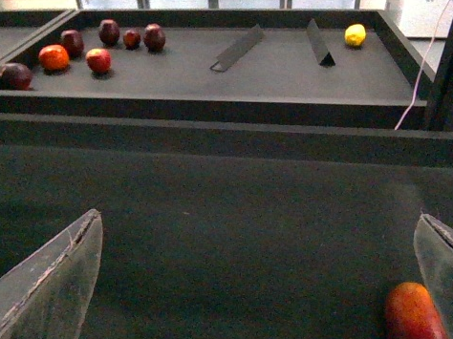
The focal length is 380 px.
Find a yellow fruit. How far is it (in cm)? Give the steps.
Location: (355, 34)
Endpoints: (355, 24), (355, 48)
Span in the image = 48 - 24 = 24 px
Physical span ≈ 8.0 cm
Distance = focal length × physical span / span in the image = 380 × 8.0 / 24 = 126.7 cm
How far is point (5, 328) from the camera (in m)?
0.063
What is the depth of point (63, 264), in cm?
7.9
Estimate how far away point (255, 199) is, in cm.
70.7
